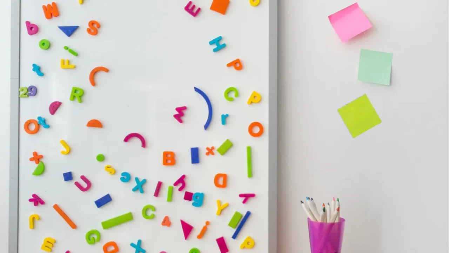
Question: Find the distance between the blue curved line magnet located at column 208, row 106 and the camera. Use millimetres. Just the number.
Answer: 1083

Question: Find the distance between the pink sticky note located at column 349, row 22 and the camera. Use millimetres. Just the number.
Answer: 1065

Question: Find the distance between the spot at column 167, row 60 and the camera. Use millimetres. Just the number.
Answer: 1098

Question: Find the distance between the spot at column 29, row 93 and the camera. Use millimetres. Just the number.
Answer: 1120

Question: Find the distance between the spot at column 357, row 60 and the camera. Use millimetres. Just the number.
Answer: 1069

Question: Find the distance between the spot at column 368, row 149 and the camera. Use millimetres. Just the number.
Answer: 1064

